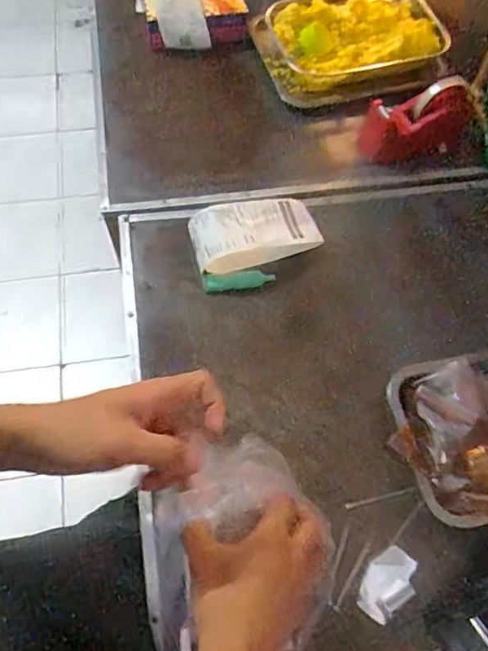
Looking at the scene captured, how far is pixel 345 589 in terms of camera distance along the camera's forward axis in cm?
61.6

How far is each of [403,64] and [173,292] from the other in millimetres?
545

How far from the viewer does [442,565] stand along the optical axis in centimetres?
62.7

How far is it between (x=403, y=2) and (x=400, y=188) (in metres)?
0.409

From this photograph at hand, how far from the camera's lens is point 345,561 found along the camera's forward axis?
2.063 feet

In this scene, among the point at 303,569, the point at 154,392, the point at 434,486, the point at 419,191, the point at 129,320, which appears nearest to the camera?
the point at 154,392

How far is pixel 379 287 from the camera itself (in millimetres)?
770

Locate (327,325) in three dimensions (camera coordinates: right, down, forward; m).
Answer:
(0.114, 0.000, 0.752)

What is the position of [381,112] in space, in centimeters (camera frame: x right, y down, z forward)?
(22.0, -34.2, 88.7)

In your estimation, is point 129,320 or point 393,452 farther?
point 129,320

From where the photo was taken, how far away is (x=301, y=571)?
17.51 inches

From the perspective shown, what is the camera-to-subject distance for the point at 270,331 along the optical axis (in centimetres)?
75.2

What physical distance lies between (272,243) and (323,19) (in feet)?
1.529

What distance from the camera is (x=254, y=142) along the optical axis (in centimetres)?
102.9

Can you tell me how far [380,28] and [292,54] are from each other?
6.97 inches

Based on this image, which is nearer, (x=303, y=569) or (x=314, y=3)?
(x=303, y=569)

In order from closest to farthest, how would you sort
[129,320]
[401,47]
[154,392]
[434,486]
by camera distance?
[154,392] → [434,486] → [129,320] → [401,47]

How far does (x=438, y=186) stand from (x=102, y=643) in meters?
0.752

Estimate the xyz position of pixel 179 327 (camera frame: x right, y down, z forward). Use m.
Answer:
(-0.087, 0.003, 0.753)

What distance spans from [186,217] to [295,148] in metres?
0.278

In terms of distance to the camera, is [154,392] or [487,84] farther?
[487,84]

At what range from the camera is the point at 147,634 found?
1.325ft

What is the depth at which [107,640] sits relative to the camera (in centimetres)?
40.0
